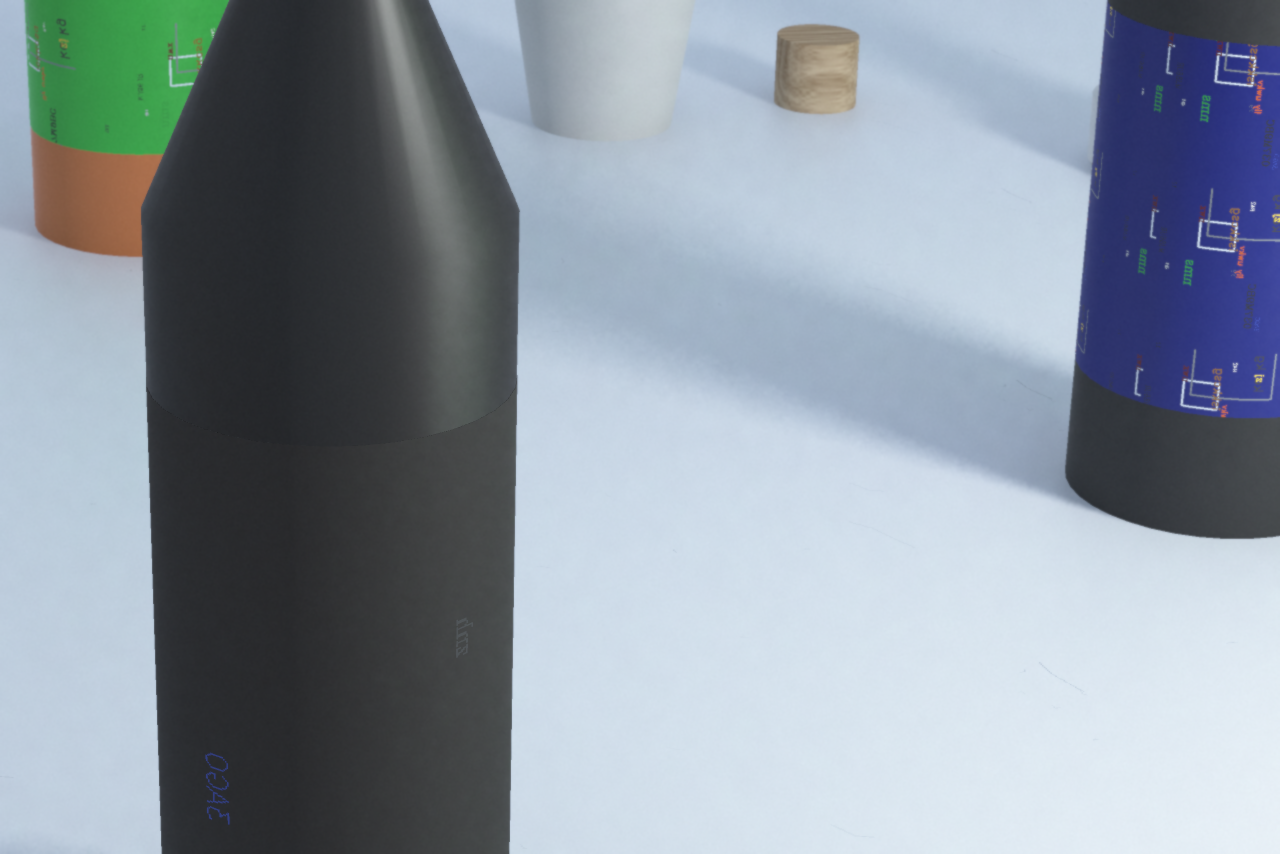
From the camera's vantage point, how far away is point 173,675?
632 mm

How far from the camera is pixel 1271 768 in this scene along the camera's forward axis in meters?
0.801

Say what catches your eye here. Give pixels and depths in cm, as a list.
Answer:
- cylinder (816,69): 134.0 cm

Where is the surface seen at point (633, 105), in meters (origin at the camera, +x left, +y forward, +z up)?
(0.003, 1.295, 0.136)

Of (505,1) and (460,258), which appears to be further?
(505,1)

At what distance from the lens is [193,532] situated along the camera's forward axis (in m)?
0.613

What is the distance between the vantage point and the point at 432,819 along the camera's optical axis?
0.635 meters

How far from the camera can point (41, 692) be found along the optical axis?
0.819m

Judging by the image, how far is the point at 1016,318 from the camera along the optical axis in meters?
1.113

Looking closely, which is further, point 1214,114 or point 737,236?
point 737,236

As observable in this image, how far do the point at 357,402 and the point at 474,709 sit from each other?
79 millimetres

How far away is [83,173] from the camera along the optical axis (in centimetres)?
113.7

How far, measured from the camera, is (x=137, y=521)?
924 mm

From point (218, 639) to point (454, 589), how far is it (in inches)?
1.91

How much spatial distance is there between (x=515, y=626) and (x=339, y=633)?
25.6 cm

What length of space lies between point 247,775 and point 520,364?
44.0 cm

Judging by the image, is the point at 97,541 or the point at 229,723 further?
the point at 97,541

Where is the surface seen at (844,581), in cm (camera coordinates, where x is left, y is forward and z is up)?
(-6.0, 89.9, -4.5)
